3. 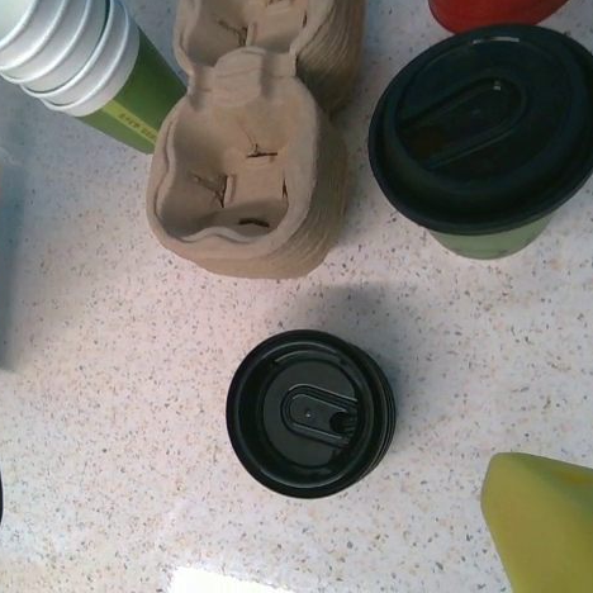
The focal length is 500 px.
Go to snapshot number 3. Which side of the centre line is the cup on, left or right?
left
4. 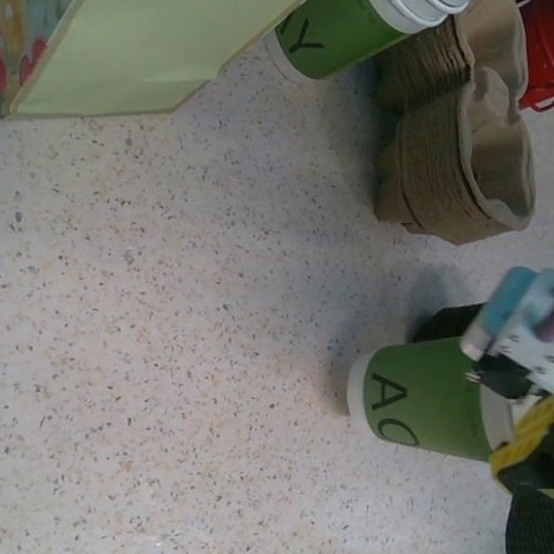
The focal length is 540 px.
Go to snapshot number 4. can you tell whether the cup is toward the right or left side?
right
